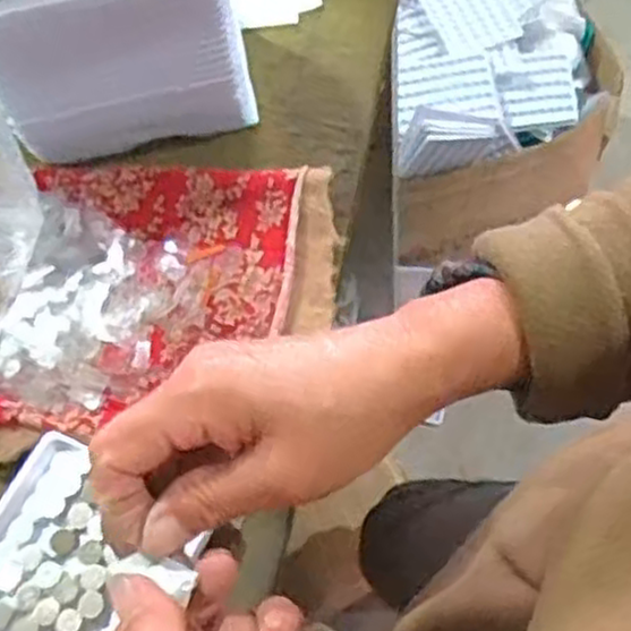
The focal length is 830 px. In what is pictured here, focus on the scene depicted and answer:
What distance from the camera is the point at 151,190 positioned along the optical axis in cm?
46.9

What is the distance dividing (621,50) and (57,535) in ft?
4.349

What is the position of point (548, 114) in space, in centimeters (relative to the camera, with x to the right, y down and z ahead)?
(27.6, -23.7, 95.9)

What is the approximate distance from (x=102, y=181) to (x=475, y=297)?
244 mm

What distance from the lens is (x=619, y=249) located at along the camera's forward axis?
12.24 inches

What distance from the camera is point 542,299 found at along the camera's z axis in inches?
12.08

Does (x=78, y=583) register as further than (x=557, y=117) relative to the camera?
No

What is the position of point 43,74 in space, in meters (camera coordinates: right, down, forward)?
(-0.137, -0.123, 0.436)

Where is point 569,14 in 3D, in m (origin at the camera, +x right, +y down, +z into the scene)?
(0.313, -0.372, 0.996)

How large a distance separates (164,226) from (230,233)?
0.038 metres

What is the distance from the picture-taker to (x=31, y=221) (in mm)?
440

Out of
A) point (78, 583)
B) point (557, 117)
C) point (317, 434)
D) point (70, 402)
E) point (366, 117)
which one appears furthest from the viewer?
point (557, 117)

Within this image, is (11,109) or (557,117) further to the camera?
(557,117)

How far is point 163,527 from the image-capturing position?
0.305m

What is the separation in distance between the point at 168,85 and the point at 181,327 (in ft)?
0.441

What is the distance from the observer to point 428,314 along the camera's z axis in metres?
0.318

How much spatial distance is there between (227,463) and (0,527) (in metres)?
0.156

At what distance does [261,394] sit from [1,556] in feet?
0.588

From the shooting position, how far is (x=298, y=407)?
0.963 ft

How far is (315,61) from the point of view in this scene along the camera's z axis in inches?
20.55

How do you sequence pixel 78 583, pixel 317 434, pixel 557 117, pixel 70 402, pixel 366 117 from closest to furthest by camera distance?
pixel 317 434 < pixel 78 583 < pixel 70 402 < pixel 366 117 < pixel 557 117

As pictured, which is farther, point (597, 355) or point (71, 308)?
point (71, 308)

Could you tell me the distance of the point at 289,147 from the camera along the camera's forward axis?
500mm
